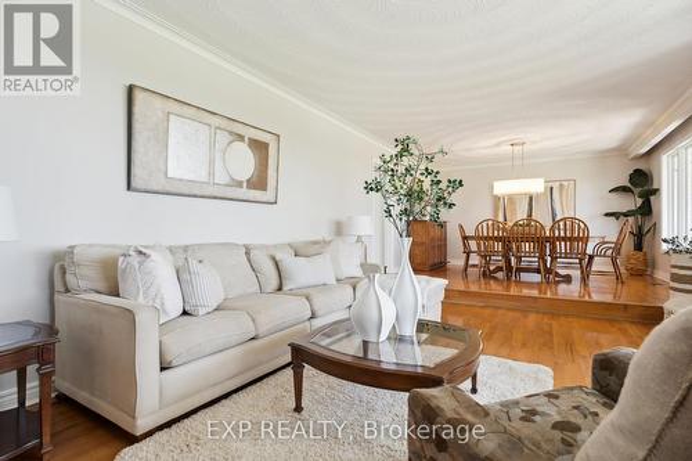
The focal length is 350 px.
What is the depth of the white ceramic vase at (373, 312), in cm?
190.7
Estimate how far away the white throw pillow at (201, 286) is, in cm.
217.4
